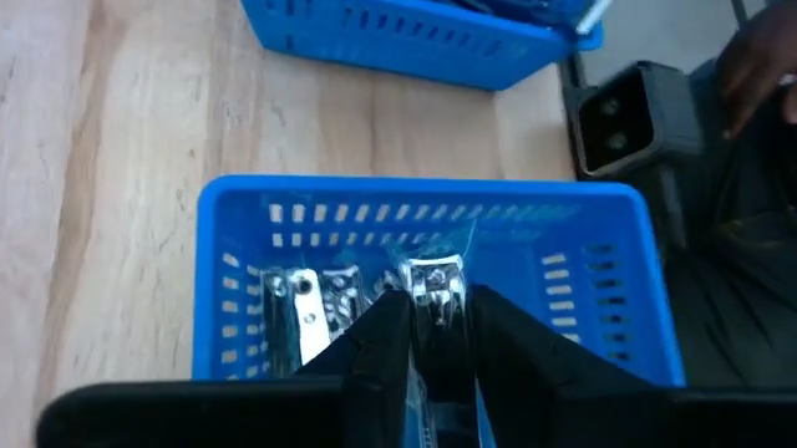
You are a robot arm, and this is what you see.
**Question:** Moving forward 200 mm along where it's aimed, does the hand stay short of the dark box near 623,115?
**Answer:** No.

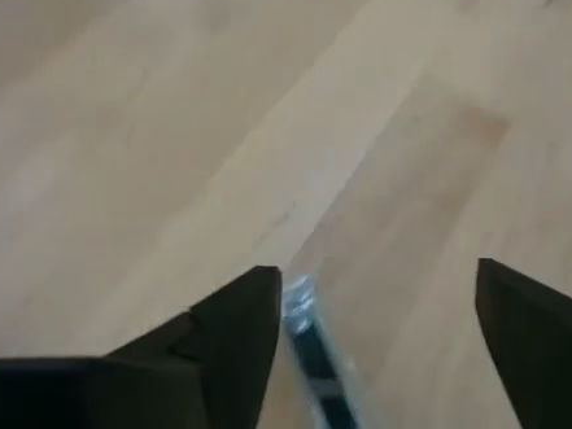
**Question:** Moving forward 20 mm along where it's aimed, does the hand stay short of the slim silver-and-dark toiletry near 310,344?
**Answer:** Yes.

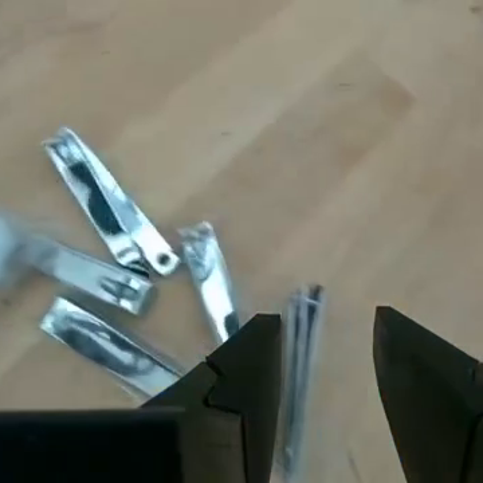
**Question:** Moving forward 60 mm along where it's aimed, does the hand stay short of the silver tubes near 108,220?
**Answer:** Yes.

